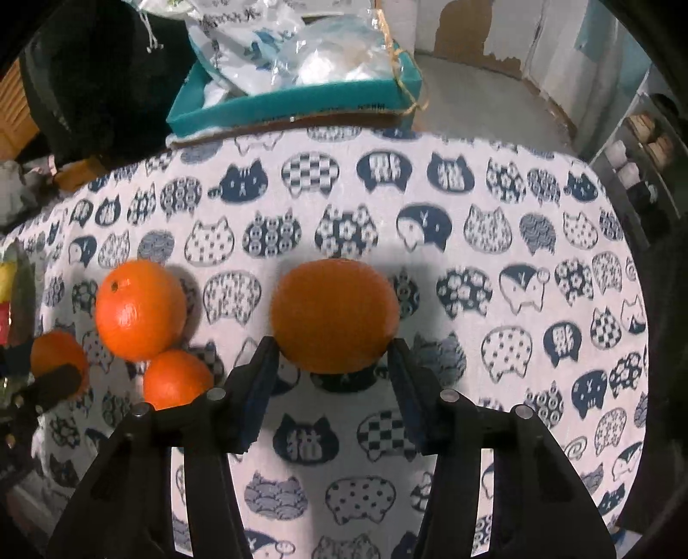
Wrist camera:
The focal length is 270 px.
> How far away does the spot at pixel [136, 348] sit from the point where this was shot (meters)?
0.116 m.
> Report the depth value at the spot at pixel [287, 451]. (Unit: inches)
5.2 in.
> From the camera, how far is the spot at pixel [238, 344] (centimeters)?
15.6 cm.
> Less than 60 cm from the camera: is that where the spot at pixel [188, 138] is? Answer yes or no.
Yes.
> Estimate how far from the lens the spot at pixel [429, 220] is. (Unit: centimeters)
17.0 cm.
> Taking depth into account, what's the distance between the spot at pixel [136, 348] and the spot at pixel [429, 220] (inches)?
7.9 in.
